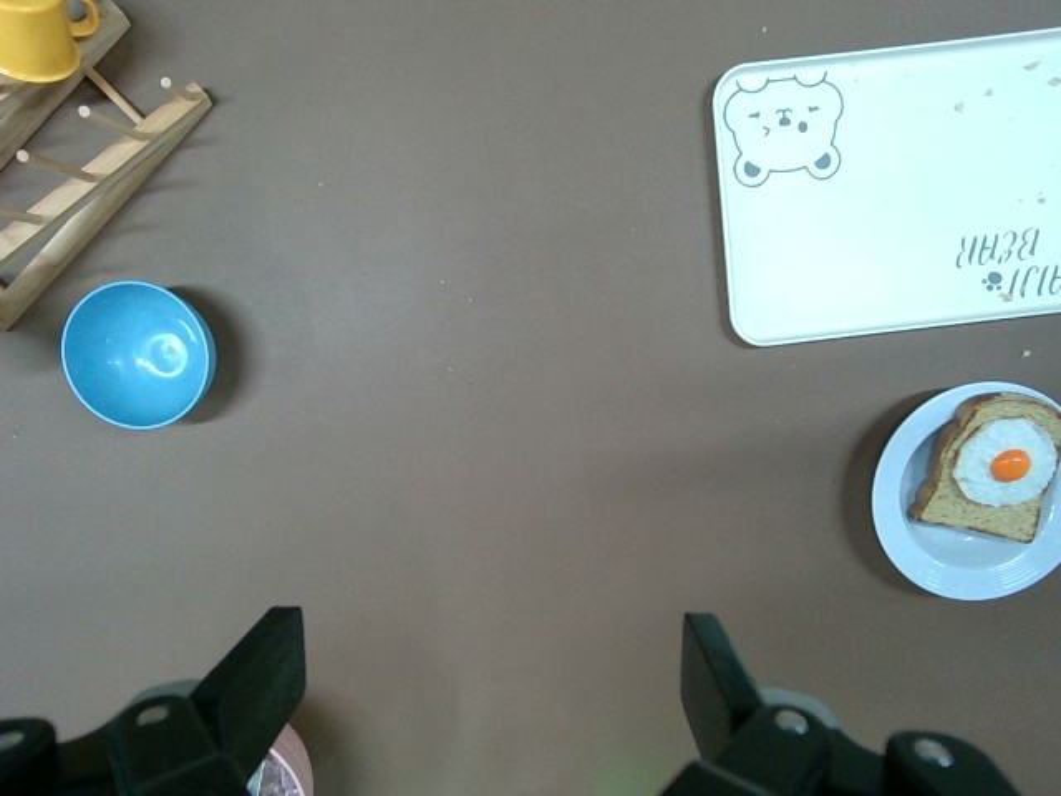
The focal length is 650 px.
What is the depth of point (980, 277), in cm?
63.5
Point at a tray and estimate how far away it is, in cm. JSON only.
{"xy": [889, 178], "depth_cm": 62.2}
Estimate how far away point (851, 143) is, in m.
0.62
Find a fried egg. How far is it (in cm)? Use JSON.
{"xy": [1007, 463], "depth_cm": 60.6}
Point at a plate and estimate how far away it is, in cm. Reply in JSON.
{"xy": [959, 564], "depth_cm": 64.4}
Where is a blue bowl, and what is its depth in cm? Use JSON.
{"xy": [138, 347], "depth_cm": 61.4}
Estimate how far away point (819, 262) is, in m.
0.63
